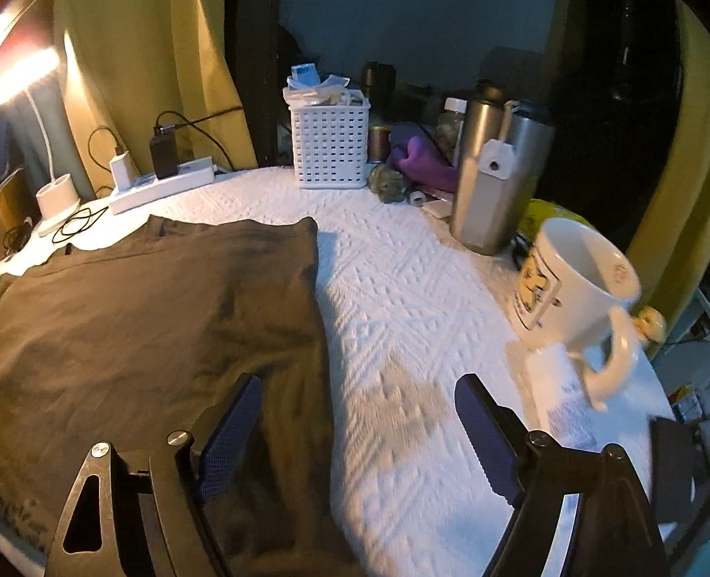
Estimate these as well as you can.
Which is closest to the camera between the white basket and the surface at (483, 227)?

The surface at (483, 227)

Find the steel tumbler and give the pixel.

(495, 197)

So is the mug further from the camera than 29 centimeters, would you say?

No

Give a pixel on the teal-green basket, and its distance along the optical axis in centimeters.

Teal-green basket not visible

